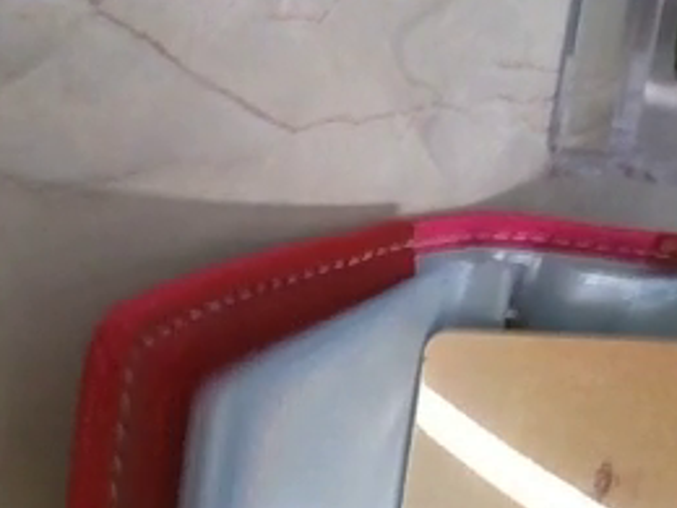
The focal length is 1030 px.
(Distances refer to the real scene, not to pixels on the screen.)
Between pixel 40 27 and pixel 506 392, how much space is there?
0.257ft

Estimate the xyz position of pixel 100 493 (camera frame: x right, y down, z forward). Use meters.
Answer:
(-0.022, 0.022, 0.090)

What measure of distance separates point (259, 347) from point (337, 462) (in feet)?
0.071

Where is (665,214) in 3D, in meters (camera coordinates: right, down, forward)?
(0.055, -0.007, 0.188)

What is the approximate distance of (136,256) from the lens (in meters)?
0.102

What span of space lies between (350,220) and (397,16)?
0.024 meters

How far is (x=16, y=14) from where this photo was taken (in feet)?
0.275

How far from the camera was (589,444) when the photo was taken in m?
0.141

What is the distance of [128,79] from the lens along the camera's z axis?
94mm

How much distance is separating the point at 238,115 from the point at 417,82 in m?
0.029

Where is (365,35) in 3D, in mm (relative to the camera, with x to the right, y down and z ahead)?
(3, -24, 117)

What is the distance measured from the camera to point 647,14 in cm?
16.0

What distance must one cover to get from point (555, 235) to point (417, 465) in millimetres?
36

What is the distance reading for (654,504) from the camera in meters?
0.146

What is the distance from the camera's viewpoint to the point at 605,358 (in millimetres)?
139

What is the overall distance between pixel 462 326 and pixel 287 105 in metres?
0.041

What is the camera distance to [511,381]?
13.6 cm

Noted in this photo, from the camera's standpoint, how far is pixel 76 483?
0.093 metres
